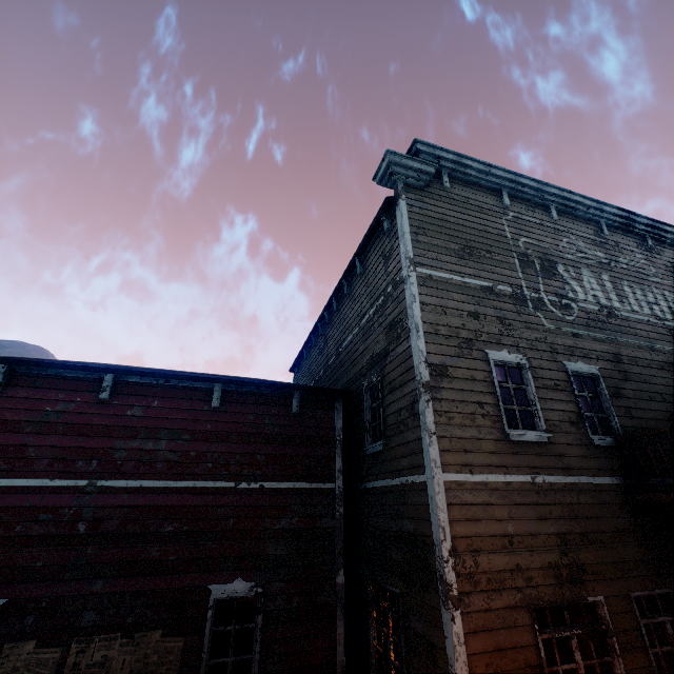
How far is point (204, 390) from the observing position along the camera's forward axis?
7.48 meters

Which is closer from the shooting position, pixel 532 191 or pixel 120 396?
pixel 120 396

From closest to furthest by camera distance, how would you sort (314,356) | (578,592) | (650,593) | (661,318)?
(578,592)
(650,593)
(661,318)
(314,356)

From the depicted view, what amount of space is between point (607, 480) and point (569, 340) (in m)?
2.92

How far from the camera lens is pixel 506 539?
16.9 ft

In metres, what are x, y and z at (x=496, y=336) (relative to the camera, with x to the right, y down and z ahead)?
(3.28, -0.01, 6.93)

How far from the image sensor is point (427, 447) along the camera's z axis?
5410 millimetres

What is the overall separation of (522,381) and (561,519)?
7.97 ft

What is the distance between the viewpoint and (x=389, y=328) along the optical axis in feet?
24.5

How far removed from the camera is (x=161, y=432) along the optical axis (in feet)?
22.6

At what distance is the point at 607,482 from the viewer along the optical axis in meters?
6.19

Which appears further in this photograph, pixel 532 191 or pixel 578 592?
pixel 532 191

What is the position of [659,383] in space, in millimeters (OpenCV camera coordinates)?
(7606, 1104, 7941)

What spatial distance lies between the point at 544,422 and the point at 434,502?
2.93 m

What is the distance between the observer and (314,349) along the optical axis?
14180 millimetres

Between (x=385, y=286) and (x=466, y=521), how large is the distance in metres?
4.93

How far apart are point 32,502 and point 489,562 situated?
753 cm

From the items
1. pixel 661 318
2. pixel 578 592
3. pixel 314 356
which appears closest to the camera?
pixel 578 592

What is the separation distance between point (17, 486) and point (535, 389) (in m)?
9.62

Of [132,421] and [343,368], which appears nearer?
[132,421]

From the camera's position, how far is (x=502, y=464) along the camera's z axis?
566cm

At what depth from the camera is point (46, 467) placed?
239 inches

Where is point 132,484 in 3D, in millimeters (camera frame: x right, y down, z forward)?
(-3856, 2785, 6344)
